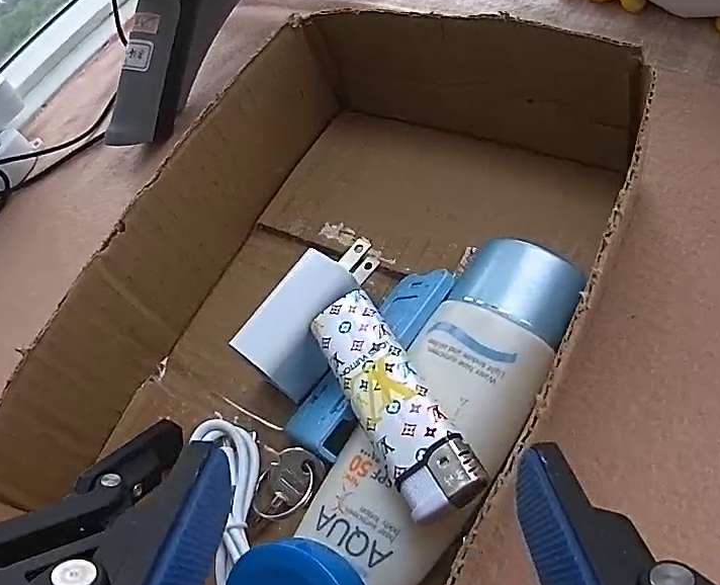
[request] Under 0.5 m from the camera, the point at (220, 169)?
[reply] yep
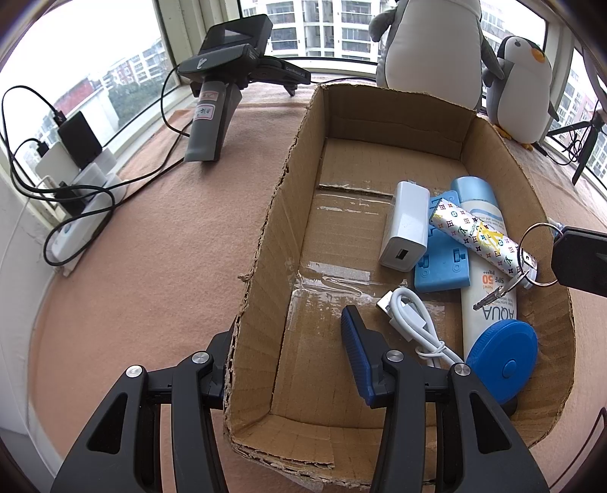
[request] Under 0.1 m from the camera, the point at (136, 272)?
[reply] nope
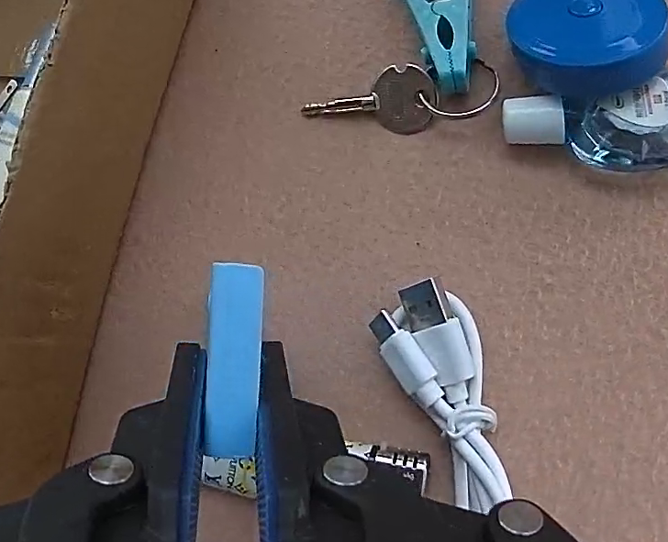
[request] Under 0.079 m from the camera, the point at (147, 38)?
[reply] nope
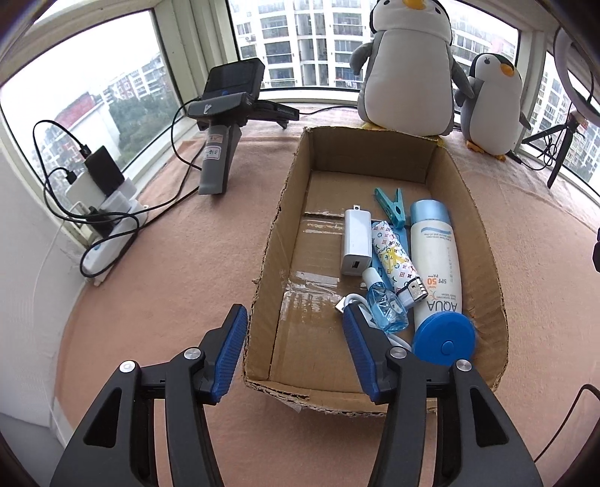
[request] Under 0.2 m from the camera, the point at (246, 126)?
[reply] nope
